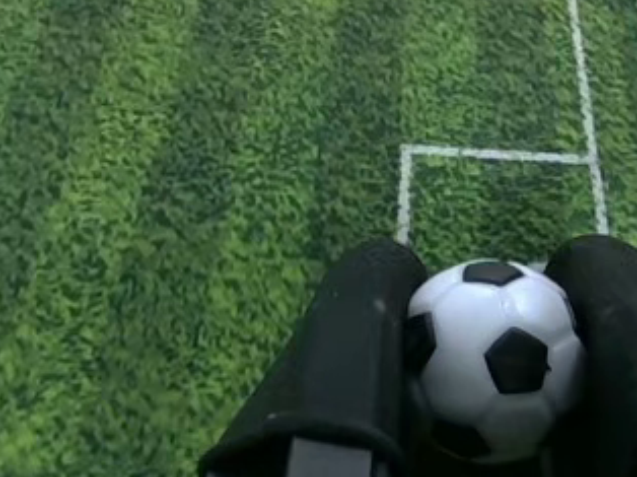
Prompt: Could you tell me how far apart the soccer ball at (491, 356) and pixel (368, 333) really are? Report lengths in m.
Response: about 0.014 m

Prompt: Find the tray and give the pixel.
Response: no tray visible

